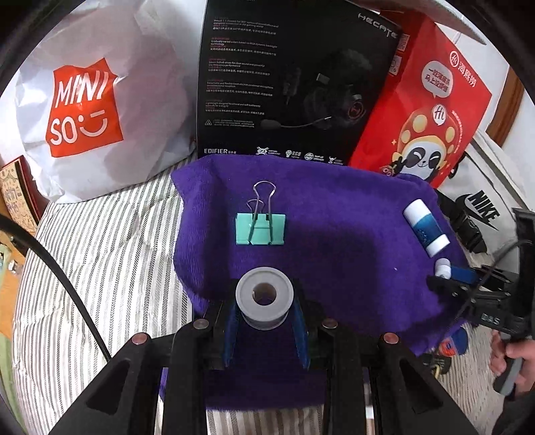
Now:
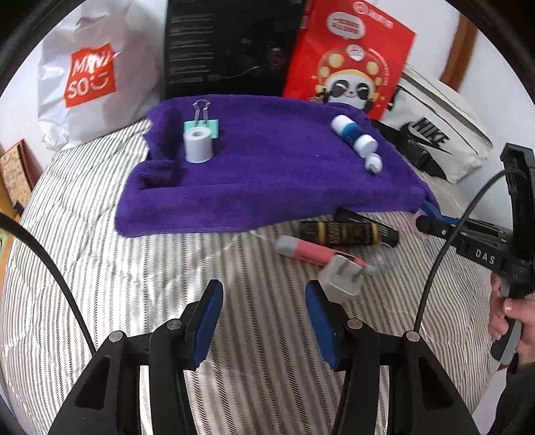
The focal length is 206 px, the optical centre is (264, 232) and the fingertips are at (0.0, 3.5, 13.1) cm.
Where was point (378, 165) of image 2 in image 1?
[447, 276]
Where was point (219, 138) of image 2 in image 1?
[284, 243]
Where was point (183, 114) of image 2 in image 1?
[227, 184]
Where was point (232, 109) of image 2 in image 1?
[296, 182]
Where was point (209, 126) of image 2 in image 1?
[273, 224]
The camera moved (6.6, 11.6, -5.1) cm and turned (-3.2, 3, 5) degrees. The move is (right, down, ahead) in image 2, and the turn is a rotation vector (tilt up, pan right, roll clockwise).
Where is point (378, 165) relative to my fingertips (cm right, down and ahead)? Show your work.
Same point in image 1: (447, 276)
Lens distortion: too large to triangulate
Estimated depth ≈ 23.9 cm
Right of the camera ≈ 15.5 cm
Down from the camera ≈ -9.1 cm
From the fingertips = (right, down, depth) - fingertips = (15.5, -9.1, 23.9) - (0.0, 3.5, 13.1) = (15.5, -12.6, 10.8) cm
Would closing now pinch that exact spot? no
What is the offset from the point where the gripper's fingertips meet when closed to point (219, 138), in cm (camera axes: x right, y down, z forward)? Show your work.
Same point in image 1: (284, 243)
Lens distortion: too large to triangulate
Estimated depth ≈ 23.6 cm
Right of the camera ≈ -5.6 cm
Down from the camera ≈ -11.8 cm
From the fingertips = (right, down, depth) - fingertips = (-5.6, -11.8, 23.6) - (0.0, 3.5, 13.1) = (-5.6, -15.3, 10.5) cm
Would closing now pinch that exact spot? no
